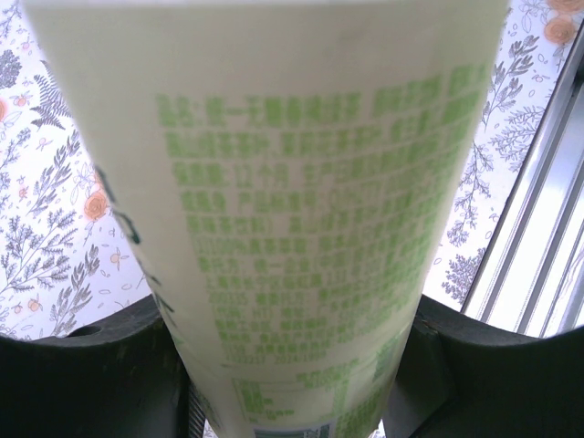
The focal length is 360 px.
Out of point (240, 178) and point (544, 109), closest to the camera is point (240, 178).
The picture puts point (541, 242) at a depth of 31.0 cm.
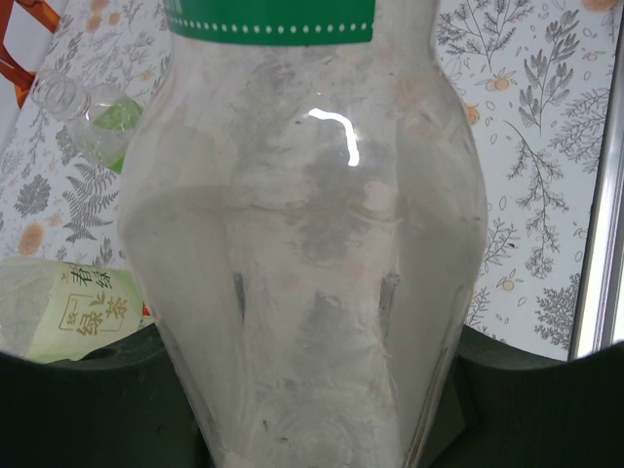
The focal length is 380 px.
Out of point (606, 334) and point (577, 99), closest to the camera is point (606, 334).
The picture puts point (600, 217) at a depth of 27.4 cm.
